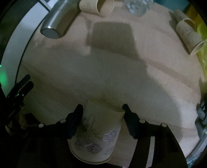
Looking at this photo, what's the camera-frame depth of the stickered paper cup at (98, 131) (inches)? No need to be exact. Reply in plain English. The stickered paper cup at (98, 131) lies at roughly 3in from the camera.
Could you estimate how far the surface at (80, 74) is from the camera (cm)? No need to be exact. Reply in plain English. In camera coordinates, the surface at (80, 74) has a depth of 15cm.
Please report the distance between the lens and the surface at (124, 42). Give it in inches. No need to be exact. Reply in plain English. The distance between the lens and the surface at (124, 42) is 6in.
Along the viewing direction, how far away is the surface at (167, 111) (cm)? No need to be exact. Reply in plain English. The surface at (167, 111) lies at roughly 12cm from the camera.
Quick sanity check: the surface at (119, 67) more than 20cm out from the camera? No
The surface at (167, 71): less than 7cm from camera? No
